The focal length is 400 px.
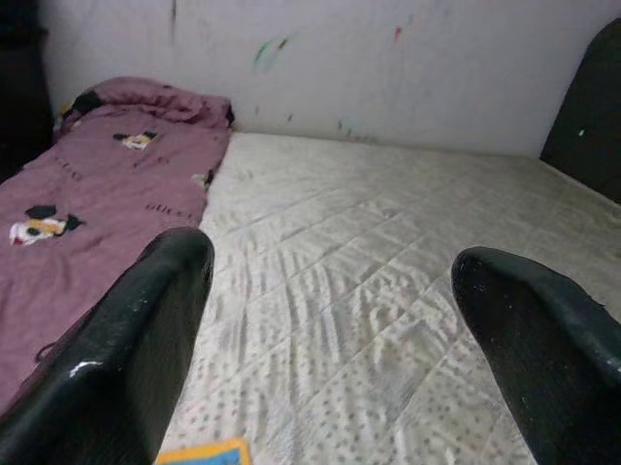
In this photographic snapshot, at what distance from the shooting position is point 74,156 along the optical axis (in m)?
0.945

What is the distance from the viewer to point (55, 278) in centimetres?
59.3

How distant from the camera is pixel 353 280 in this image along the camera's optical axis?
2.347ft

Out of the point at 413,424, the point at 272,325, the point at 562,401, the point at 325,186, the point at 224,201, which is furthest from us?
the point at 325,186

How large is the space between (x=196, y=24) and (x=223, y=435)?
1204mm

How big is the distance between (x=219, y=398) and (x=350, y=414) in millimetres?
160

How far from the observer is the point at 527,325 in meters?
0.074

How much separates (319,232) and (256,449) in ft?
1.617

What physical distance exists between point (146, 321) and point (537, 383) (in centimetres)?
7.0

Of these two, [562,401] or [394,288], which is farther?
[394,288]

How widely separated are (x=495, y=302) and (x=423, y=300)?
0.633 metres

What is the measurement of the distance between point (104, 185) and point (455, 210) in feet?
2.823

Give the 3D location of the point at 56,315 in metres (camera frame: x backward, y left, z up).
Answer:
(-0.529, 0.347, -0.112)

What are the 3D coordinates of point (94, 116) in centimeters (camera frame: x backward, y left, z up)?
(-117.5, 65.7, 35.1)

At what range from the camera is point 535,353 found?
0.235ft

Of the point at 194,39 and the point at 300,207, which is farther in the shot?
the point at 194,39

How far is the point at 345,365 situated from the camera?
541mm

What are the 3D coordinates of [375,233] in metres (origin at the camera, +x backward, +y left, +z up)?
(-0.873, -0.141, -0.003)

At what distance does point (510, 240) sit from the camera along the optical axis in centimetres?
93.9

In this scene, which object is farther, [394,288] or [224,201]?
[224,201]

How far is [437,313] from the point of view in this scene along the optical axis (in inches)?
26.19

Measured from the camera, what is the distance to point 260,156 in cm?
119.4

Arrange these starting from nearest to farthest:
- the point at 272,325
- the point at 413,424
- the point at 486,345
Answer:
the point at 486,345 < the point at 413,424 < the point at 272,325
